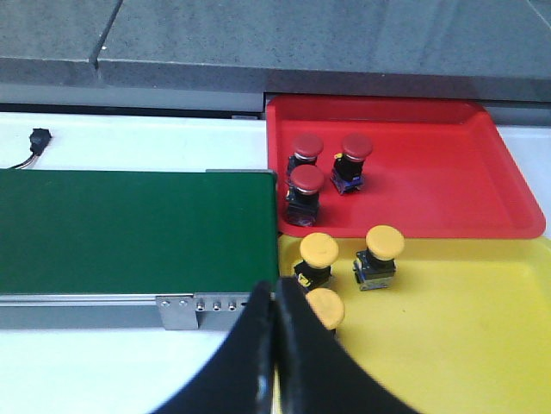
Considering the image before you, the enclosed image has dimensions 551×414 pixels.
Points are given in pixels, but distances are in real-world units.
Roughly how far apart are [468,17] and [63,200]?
0.650 meters

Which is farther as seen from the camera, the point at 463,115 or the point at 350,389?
the point at 463,115

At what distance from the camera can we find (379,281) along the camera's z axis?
449mm

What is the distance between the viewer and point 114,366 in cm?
40.2

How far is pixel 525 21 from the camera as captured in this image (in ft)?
2.260

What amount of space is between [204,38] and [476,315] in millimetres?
489

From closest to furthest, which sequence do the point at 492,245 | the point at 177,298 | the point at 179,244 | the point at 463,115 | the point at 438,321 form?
the point at 177,298 → the point at 179,244 → the point at 438,321 → the point at 492,245 → the point at 463,115

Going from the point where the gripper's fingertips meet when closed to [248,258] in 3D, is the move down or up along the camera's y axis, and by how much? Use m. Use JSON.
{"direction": "down", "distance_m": 0.026}

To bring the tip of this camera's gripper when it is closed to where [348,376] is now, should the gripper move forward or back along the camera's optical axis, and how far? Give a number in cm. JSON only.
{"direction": "back", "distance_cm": 4.7}

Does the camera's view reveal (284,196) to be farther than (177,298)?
Yes

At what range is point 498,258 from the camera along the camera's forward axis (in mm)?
489

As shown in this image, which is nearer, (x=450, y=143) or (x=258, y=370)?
(x=258, y=370)

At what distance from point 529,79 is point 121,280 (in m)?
0.578

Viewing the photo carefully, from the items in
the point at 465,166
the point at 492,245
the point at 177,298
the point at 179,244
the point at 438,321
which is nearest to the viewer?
the point at 177,298

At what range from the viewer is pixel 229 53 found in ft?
1.902

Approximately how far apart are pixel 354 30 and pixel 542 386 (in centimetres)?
50.5

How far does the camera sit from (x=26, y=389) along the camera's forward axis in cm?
38.5

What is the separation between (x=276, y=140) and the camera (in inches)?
22.59

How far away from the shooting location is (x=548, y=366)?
1.371ft

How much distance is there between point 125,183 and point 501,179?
1.528 ft

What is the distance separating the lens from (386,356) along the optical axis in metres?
0.416

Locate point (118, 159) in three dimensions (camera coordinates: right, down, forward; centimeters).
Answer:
(-20.7, -5.0, 57.2)

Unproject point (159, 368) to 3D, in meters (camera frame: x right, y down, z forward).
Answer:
(-0.107, 0.162, 0.403)

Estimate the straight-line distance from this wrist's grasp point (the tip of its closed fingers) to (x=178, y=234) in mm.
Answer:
315

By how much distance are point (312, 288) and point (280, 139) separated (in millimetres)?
241

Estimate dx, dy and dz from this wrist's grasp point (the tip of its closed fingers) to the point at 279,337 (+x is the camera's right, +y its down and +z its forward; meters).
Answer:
(-0.002, -0.002, -0.025)

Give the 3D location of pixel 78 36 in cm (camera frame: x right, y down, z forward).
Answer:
(-26.4, -21.8, 58.3)
